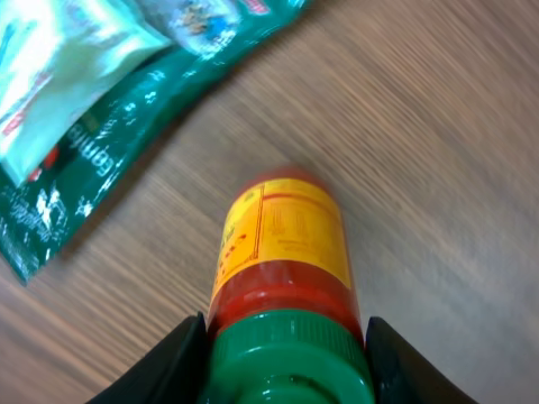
the packet at <30, 217> separation from fingertips (cm) ... 21.5
gap fingertips the green lid at <286, 355> (cm) ... 2.3
